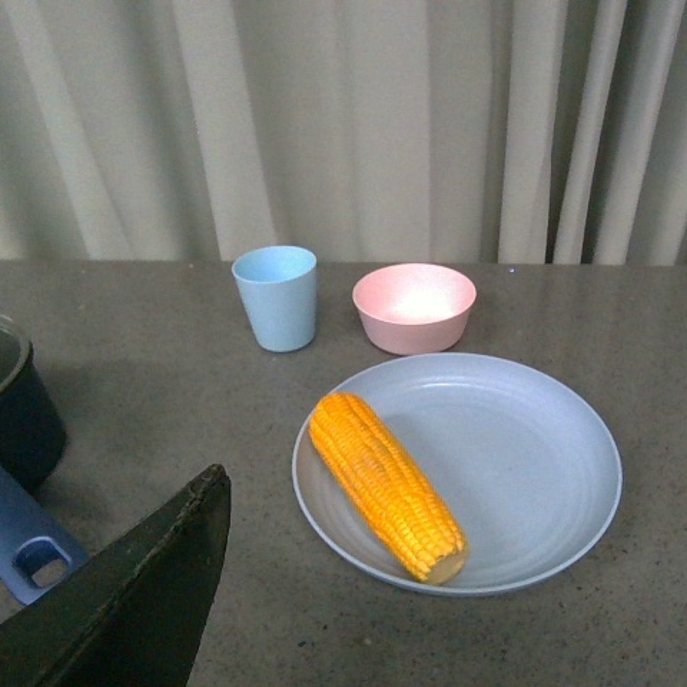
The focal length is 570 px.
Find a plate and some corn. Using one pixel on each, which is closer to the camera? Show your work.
Plate: at (531, 458), depth: about 42.5 cm
Corn: at (385, 485), depth: about 34.6 cm
Comparison: 34.6 < 42.5
Closer to the camera: corn
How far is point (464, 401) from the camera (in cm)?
47.8
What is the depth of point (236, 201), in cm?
66.9
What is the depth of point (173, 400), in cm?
49.2
